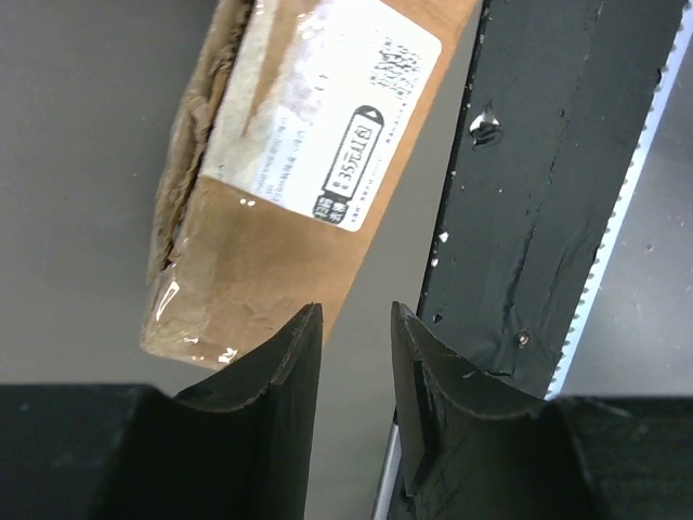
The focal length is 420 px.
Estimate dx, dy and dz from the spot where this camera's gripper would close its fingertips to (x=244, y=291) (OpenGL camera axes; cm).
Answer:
(-4.4, 0.7, -1.9)

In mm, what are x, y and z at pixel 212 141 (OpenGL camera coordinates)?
(-49, 42, -147)

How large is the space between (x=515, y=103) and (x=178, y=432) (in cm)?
24.9

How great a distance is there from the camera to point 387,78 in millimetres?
151

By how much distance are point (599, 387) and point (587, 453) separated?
36.5cm

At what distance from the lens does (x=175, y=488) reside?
3.8 centimetres

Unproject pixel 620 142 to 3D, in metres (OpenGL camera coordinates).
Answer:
(0.165, 0.072, -0.256)

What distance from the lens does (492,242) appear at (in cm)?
26.6

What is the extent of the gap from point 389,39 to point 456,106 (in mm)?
98

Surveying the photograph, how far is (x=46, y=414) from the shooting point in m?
0.033

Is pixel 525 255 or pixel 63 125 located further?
pixel 525 255

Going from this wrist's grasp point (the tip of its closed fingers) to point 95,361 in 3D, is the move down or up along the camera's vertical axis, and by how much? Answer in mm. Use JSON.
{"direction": "down", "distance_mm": 39}

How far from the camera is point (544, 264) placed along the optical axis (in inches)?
10.91

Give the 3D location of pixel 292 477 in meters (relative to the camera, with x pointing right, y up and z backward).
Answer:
(-0.011, -0.040, -0.077)

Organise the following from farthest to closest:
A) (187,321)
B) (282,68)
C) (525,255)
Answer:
(525,255) → (187,321) → (282,68)

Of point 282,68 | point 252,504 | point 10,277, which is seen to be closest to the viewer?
point 252,504

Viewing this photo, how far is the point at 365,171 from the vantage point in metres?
0.162

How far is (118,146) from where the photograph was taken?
8.10 inches

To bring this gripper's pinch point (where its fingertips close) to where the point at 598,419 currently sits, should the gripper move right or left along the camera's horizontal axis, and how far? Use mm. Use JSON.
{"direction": "right", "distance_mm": 18}

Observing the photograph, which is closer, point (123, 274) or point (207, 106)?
point (207, 106)

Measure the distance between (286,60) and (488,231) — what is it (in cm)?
16.9

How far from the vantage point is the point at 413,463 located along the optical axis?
6.7cm

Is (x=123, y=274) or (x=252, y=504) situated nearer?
(x=252, y=504)

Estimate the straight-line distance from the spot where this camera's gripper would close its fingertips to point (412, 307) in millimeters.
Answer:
132

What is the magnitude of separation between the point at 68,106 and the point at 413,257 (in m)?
0.195

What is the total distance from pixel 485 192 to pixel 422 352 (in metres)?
0.180

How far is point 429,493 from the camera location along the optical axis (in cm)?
6.6
